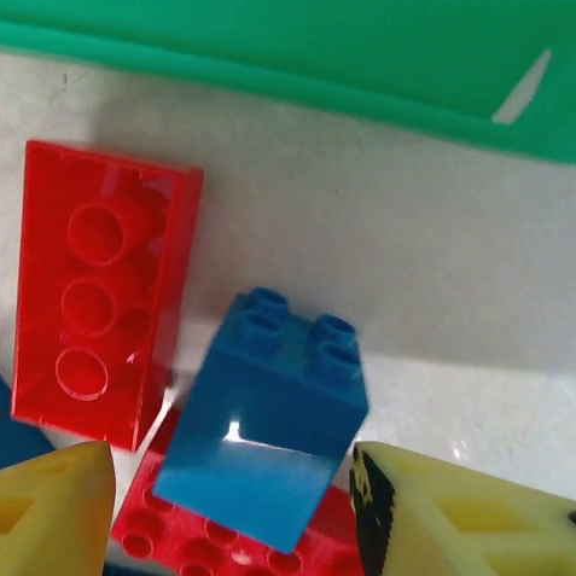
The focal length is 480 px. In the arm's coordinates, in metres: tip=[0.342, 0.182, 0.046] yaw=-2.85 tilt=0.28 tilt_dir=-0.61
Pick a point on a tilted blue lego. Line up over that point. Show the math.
Tilted blue lego: at (261, 419)
Where the gripper would land: (233, 458)
Gap right in the picture ≈ 0.005 m
Gap up in the picture ≈ 0.010 m
Picture right, in the arm's axes = (cos(yaw), sin(yaw)) = (cos(-2.85), sin(-2.85)) = (-0.958, -0.287)
Picture up, in the arm's axes = (-sin(yaw), cos(yaw)) = (0.287, -0.958)
Move = gap right × picture right + gap up × picture up = 0.005 × (-0.958, -0.287) + 0.010 × (0.287, -0.958) = (-0.002, -0.011) m
Goal = tip + move = (0.342, 0.182) + (-0.002, -0.011) = (0.340, 0.171) m
Distance to move = √((-0.002)² + (-0.011)²) = 0.011 m
Lined up to begin with (within 0.02 m)? 0.011 < 0.02, so yes
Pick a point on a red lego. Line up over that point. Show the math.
Red lego: at (103, 304)
Where the gripper would land: (233, 458)
Gap right in the picture ≈ -0.027 m
Gap up in the picture ≈ 0.030 m
Picture right, in the arm's axes = (cos(yaw), sin(yaw)) = (cos(-2.85), sin(-2.85)) = (-0.958, -0.287)
Picture up, in the arm's axes = (-sin(yaw), cos(yaw)) = (0.287, -0.958)
Move = gap right × picture right + gap up × picture up = -0.027 × (-0.958, -0.287) + 0.030 × (0.287, -0.958) = (0.034, -0.021) m
Goal = tip + move = (0.342, 0.182) + (0.034, -0.021) = (0.376, 0.161) m
Distance to move = √(0.034² + (-0.021)²) = 0.040 m
Lined up to begin with (within 0.02 m)? 0.040 ≥ 0.02, so no
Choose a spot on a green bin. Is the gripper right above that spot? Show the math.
Green bin: at (325, 57)
Where the gripper would land: (233, 458)
Gap right in the picture ≈ 0.015 m
Gap up in the picture ≈ 0.072 m
Picture right, in the arm's axes = (cos(yaw), sin(yaw)) = (cos(-2.85), sin(-2.85)) = (-0.958, -0.287)
Picture up, in the arm's axes = (-sin(yaw), cos(yaw)) = (0.287, -0.958)
Move = gap right × picture right + gap up × picture up = 0.015 × (-0.958, -0.287) + 0.072 × (0.287, -0.958) = (0.006, -0.073) m
Goal = tip + move = (0.342, 0.182) + (0.006, -0.073) = (0.348, 0.109) m
Distance to move = √(0.006² + (-0.073)²) = 0.073 m
Lined up (within 0.02 m)? 0.073 ≥ 0.02, so no
